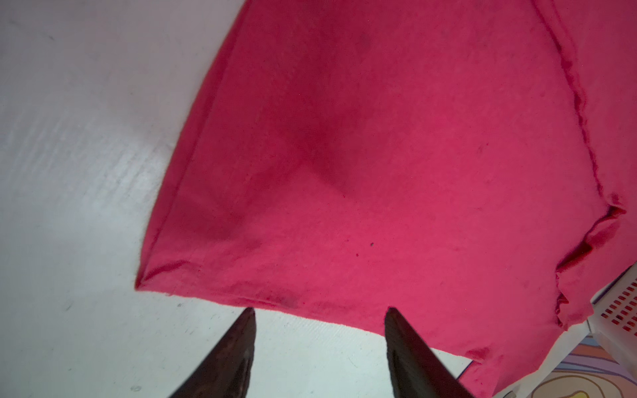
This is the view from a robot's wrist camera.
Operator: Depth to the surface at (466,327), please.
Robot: approx. 0.257 metres
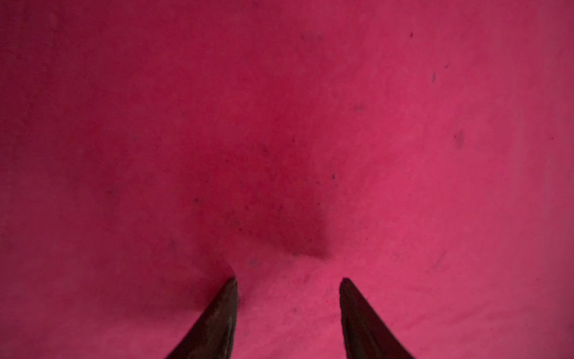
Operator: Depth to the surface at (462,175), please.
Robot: approx. 0.134 metres
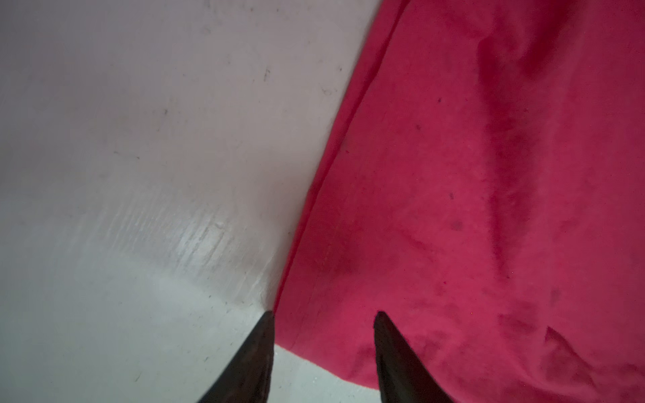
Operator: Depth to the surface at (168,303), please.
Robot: approx. 0.110 metres
